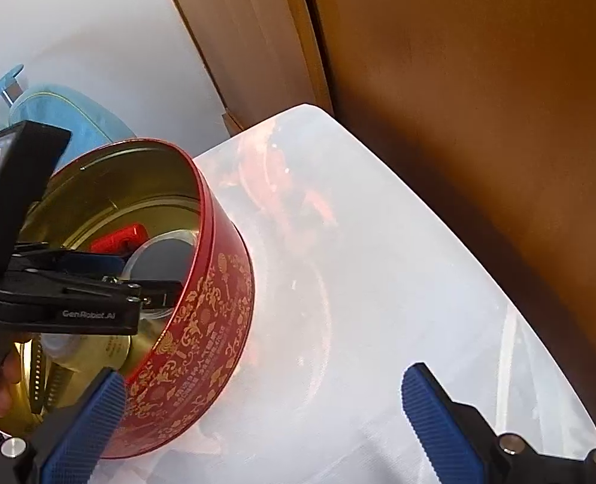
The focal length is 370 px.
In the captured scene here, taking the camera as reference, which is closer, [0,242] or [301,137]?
[0,242]

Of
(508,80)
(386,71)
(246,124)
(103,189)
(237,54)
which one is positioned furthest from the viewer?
(246,124)

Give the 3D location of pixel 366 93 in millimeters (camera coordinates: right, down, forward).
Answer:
(72, -152, 350)

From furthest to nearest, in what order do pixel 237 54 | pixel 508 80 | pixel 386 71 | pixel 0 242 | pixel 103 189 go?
1. pixel 237 54
2. pixel 103 189
3. pixel 386 71
4. pixel 508 80
5. pixel 0 242

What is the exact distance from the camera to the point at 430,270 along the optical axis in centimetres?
25.4

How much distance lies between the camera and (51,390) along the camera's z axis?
0.841ft

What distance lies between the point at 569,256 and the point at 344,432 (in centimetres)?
18.9

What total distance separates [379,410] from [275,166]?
0.787ft

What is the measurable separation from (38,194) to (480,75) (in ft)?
0.87

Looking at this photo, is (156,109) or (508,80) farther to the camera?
(156,109)

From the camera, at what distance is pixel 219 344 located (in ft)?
0.72

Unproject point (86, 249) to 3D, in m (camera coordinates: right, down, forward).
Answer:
(-0.226, 0.005, 0.348)

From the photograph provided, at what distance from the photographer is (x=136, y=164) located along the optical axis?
32.2cm

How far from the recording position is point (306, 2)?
32.7 centimetres

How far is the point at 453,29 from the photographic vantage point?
193mm

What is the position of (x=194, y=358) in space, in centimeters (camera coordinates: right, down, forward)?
(-5.9, 6.7, 19.9)

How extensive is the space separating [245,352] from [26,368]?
22.0cm

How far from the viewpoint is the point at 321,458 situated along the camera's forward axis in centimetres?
19.6

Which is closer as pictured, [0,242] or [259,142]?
[0,242]

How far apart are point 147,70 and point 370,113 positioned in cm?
84.0

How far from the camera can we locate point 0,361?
150mm

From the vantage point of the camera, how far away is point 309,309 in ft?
0.84

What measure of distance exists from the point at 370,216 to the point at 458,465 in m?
0.23
